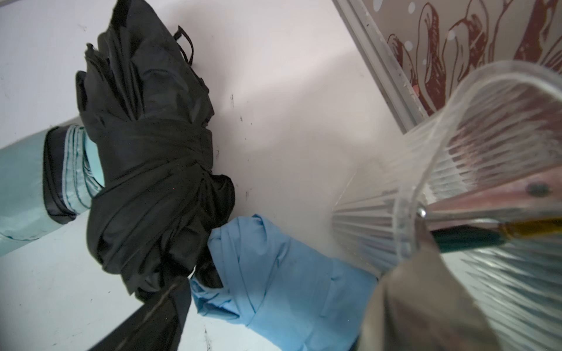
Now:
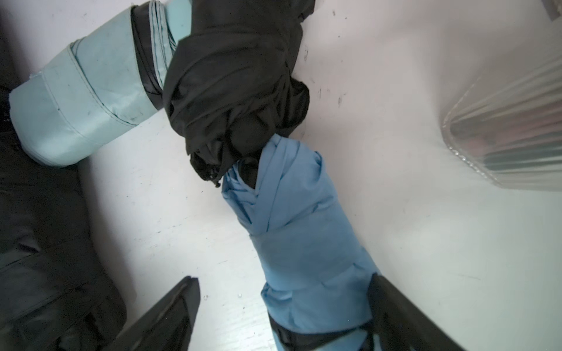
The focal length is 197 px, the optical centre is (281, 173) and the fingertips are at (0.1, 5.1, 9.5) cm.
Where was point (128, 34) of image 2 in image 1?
[38, 159]
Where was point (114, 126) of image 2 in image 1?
[9, 244]
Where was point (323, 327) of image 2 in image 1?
out of view
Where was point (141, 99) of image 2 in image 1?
[43, 221]
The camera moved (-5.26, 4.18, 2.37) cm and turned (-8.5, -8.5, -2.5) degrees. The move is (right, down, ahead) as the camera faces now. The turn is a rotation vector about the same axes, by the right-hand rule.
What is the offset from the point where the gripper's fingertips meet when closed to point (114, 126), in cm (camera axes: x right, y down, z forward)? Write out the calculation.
In image 1: (9, 244)
Lens distortion: small, but non-square pixels can throw off triangulation
Depth ≈ 14.8 cm
Right of the camera ≈ -12.6 cm
Down from the camera ≈ -3.3 cm
From the fingertips = (right, down, depth) − fingertips = (-12.6, -3.3, 14.8) − (0.1, 5.1, 9.5) = (-12.7, -8.4, 5.3) cm
Between the fingers? no
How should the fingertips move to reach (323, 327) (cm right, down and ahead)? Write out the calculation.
In image 1: out of view, so can't triangulate
Depth ≈ 9.2 cm
Right of the camera ≈ 1.9 cm
Down from the camera ≈ 6.7 cm
From the fingertips = (right, down, depth) − fingertips = (1.9, 6.7, 9.2) − (0.1, 5.1, 9.5) = (1.8, 1.6, -0.3) cm
Between the fingers? maybe
